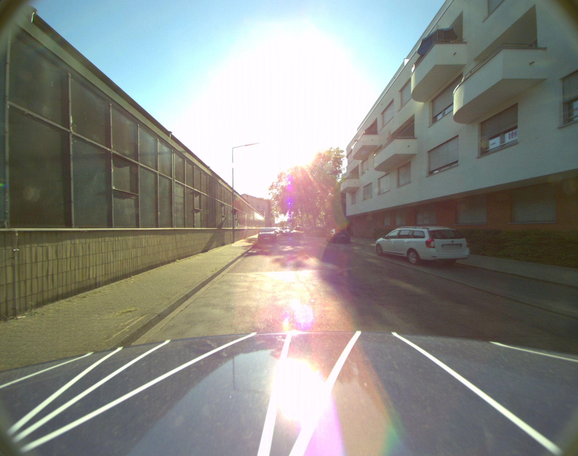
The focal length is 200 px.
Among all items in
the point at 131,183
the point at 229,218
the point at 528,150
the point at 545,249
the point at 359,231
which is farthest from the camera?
the point at 359,231

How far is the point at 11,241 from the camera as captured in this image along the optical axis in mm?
3062

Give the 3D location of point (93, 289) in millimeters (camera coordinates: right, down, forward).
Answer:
(-4289, 1293, 4428)

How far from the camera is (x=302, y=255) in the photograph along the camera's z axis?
409 inches

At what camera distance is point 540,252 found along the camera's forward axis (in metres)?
7.53

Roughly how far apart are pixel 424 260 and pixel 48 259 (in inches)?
448

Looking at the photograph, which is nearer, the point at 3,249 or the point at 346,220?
the point at 3,249

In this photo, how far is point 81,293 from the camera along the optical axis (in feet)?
13.6

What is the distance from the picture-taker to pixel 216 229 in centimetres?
1349

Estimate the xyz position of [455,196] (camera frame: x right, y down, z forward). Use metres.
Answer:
(9.89, -2.00, 12.15)

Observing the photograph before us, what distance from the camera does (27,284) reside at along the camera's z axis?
326 cm

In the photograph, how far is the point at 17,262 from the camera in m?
3.15

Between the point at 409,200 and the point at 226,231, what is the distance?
44.7 feet

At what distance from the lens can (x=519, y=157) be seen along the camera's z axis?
293 inches

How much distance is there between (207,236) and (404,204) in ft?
50.9

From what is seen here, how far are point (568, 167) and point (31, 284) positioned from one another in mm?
13260

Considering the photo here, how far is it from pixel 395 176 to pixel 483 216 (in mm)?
6770

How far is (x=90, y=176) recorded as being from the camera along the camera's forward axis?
4.56m

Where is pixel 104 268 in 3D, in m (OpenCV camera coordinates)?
(-4.31, 0.89, 4.72)

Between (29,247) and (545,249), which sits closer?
(29,247)

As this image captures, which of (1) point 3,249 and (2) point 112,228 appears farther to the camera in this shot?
(2) point 112,228

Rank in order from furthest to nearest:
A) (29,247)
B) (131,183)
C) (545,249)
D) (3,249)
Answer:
(545,249), (131,183), (29,247), (3,249)

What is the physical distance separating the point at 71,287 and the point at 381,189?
66.3 ft
